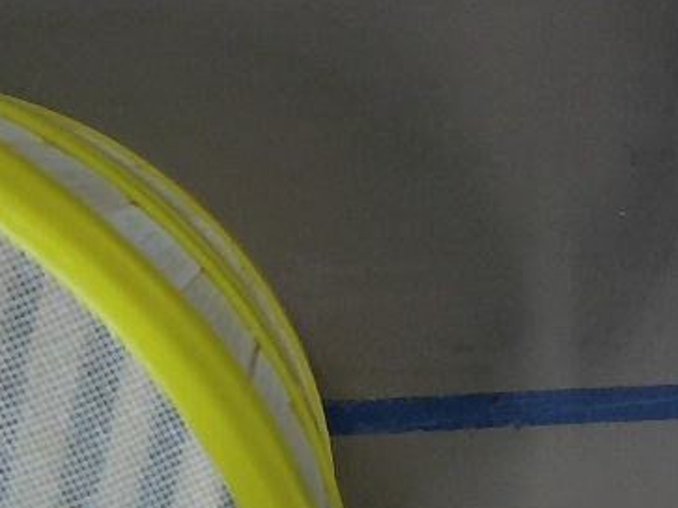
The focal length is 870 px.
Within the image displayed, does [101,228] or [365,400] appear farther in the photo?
[365,400]

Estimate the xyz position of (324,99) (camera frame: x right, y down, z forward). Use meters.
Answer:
(-0.004, -0.039, 0.227)

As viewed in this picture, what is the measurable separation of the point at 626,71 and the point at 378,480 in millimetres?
127

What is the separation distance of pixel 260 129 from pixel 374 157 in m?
0.03

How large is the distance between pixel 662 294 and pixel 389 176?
0.08 metres

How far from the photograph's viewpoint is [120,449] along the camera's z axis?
5.68 inches

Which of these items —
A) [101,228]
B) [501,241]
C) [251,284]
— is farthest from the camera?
[501,241]

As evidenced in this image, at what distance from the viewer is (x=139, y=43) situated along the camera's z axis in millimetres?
223

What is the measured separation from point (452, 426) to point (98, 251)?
0.486ft

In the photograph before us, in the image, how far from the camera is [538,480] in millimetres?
240

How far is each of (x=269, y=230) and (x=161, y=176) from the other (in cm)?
3.1

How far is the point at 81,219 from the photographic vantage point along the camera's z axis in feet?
0.37

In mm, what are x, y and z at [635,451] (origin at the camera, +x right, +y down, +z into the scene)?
(83, 55, 241)

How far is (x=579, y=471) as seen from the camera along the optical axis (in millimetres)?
240

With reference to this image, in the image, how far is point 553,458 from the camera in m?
0.24

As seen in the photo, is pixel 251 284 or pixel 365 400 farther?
pixel 365 400

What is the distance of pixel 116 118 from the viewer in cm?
22.4

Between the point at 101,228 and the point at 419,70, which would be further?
the point at 419,70

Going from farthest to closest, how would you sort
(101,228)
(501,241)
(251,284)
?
1. (501,241)
2. (251,284)
3. (101,228)

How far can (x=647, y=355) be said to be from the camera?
0.24 m

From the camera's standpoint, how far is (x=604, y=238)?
235mm

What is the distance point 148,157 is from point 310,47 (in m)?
0.05

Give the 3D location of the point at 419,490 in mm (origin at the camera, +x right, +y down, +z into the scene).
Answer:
(22, 66, 238)
